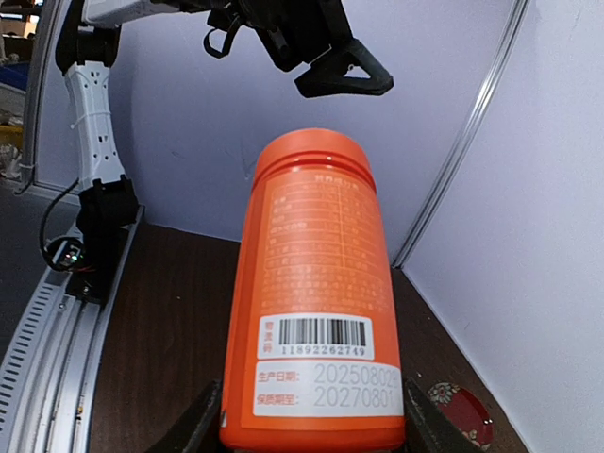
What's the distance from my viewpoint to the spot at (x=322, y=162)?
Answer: Around 0.105 metres.
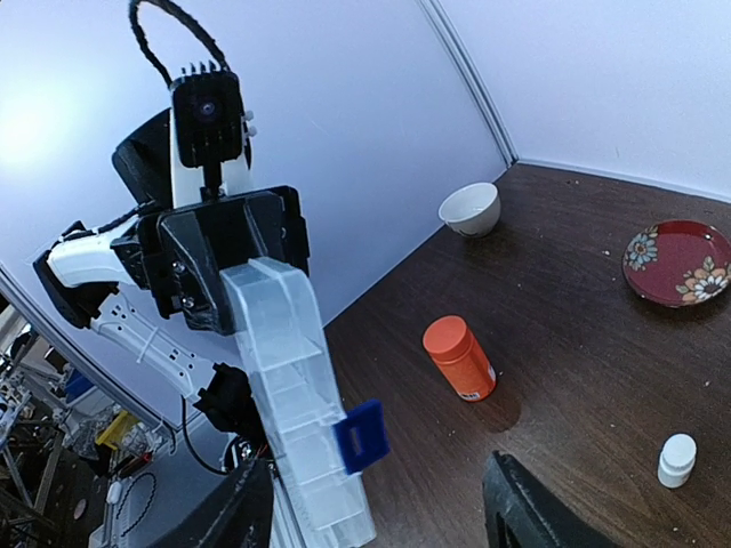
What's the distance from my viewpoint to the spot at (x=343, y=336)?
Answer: Around 0.700 metres.
